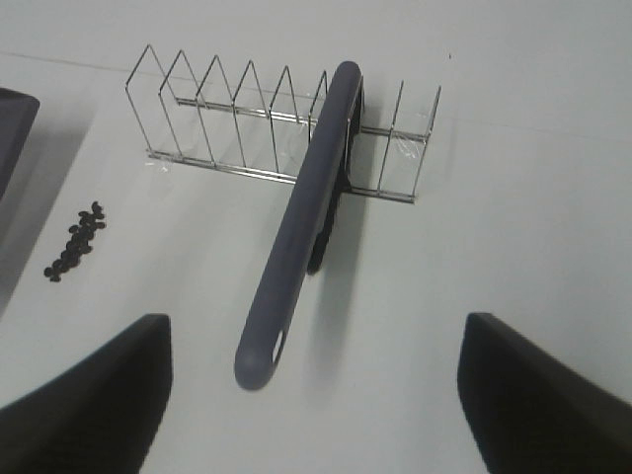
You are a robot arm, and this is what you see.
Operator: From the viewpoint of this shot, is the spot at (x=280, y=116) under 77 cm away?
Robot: Yes
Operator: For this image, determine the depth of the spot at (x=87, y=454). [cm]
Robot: 7.7 cm
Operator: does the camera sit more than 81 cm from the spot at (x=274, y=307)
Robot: No
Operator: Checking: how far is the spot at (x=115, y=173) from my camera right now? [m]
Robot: 0.549 m
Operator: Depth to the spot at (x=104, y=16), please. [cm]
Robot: 66.3 cm
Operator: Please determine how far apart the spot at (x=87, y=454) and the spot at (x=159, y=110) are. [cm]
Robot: 55.8 cm
